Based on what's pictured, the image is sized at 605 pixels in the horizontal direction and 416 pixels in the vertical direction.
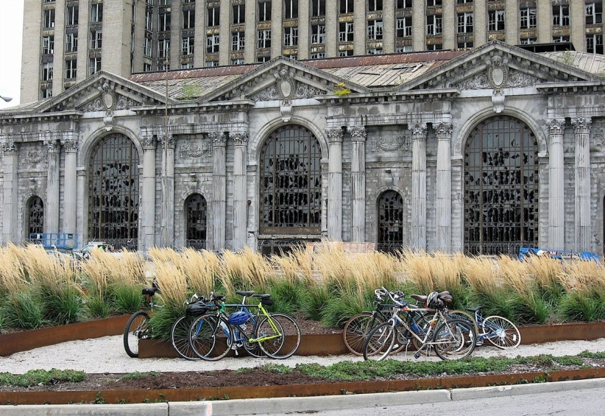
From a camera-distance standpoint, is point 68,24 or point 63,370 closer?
point 63,370

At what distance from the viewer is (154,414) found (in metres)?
11.0

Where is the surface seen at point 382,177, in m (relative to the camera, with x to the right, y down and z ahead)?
(4.60, -1.74, 44.84)

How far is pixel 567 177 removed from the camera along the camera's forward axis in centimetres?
4152

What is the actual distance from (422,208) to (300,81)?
1054cm

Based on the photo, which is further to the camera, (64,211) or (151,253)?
(64,211)

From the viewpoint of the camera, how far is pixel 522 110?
4212 centimetres

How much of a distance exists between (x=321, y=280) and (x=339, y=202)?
1033 inches

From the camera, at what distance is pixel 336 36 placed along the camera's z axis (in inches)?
2894

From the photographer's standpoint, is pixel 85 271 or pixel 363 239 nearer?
pixel 85 271

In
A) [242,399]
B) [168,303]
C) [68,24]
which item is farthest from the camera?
[68,24]

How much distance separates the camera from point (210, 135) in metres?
47.8

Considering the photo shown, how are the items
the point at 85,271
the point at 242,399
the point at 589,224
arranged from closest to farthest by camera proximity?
1. the point at 242,399
2. the point at 85,271
3. the point at 589,224

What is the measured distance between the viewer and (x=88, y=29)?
78135 mm

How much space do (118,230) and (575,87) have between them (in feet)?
96.5

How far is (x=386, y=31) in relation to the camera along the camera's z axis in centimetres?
7231

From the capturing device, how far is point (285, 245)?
46.7 m

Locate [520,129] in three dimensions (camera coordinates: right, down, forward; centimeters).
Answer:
(1201, -433, 4284)

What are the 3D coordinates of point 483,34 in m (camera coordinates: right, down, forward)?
(16.37, -15.61, 70.24)

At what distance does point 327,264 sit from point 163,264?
4.02m

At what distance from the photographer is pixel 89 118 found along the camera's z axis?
51.2 meters

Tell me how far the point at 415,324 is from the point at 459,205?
28375 millimetres

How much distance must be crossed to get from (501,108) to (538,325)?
26.2 m
